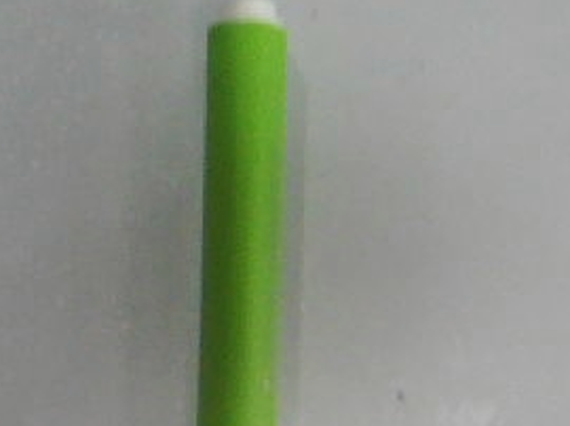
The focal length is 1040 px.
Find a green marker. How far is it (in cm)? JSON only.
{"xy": [248, 45], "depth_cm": 21.2}
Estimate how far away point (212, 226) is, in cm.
21.5
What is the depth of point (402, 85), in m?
0.22
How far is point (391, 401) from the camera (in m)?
0.22
